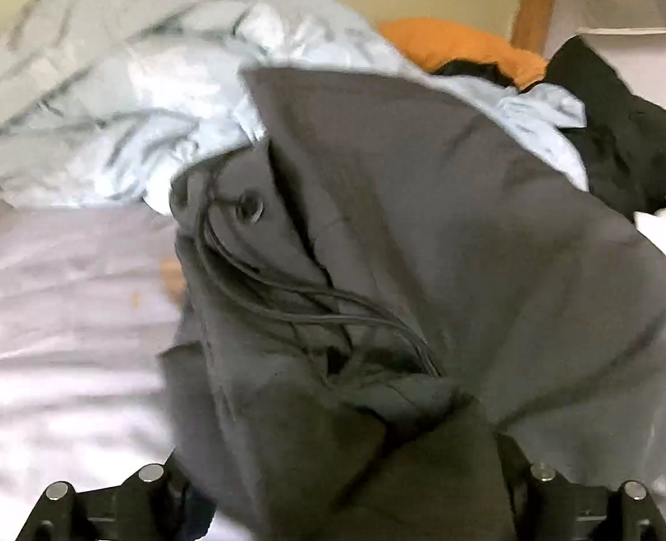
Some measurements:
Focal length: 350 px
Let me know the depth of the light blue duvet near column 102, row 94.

Around 32.0 cm.

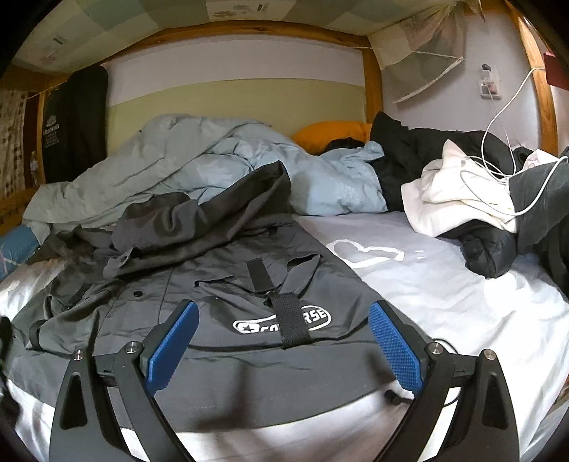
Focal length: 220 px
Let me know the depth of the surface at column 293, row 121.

Around 101.1 cm.

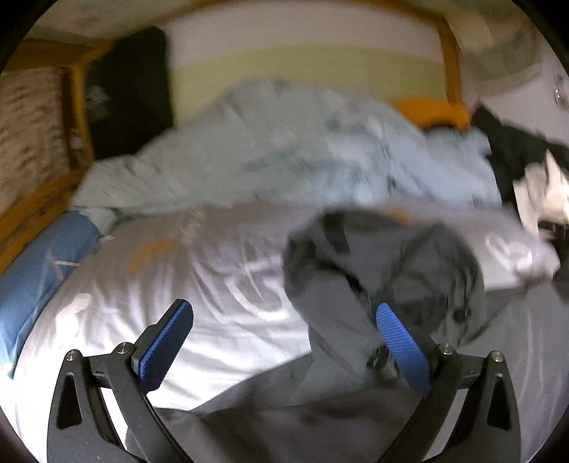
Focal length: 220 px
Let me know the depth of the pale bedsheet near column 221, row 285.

Around 33.2 cm.

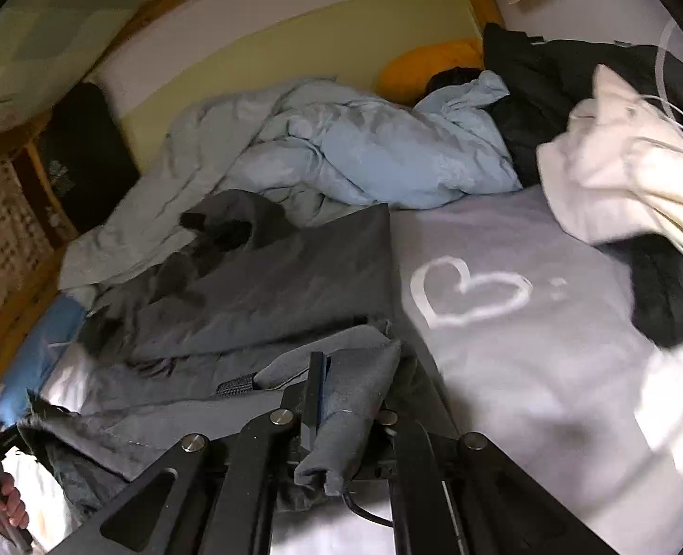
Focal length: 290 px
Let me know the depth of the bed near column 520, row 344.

Around 21.3 cm.

